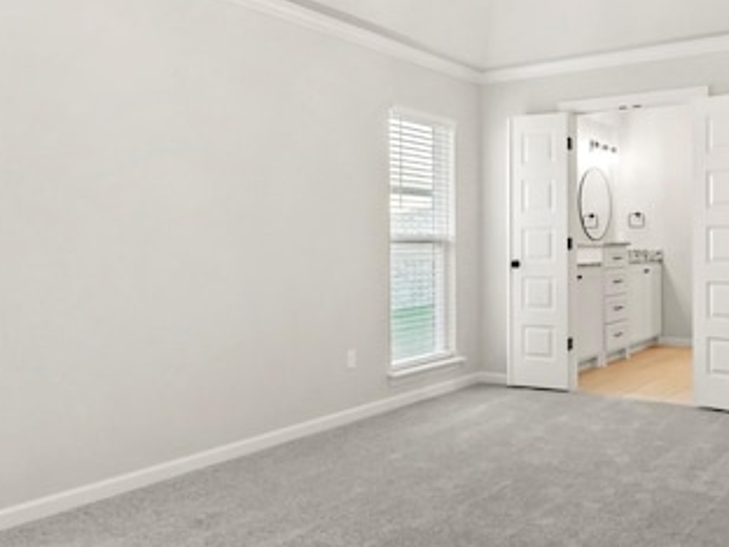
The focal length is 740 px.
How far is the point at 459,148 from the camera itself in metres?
5.74

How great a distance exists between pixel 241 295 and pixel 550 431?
196 centimetres

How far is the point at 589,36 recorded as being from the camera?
5.01 m

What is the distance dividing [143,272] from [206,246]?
0.37 m

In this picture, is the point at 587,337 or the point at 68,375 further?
the point at 587,337

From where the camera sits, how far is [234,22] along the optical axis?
4.17 m

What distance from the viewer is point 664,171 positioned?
26.1 feet

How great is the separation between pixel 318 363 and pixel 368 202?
43.1 inches

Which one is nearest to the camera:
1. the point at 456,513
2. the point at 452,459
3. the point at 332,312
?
the point at 456,513

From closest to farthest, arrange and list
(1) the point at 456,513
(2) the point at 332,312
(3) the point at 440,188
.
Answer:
(1) the point at 456,513
(2) the point at 332,312
(3) the point at 440,188

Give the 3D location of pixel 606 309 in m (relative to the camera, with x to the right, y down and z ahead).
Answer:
(2.20, 0.34, 6.52)

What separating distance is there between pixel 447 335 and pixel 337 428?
54.4 inches

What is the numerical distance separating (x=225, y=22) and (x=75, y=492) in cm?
241

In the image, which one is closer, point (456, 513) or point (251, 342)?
point (456, 513)

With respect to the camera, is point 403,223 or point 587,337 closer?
point 403,223

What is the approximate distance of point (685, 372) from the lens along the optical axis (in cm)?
599

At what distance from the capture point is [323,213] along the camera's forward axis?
4689 millimetres

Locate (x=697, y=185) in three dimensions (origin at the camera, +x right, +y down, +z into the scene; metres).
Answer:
(2.23, -0.59, 4.65)

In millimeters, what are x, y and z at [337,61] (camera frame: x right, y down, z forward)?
(-154, -1345, 4750)

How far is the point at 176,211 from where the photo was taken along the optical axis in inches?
156

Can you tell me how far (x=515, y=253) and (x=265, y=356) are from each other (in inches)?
88.3

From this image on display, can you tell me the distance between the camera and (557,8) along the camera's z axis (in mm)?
4895

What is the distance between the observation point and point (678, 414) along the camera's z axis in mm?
4608
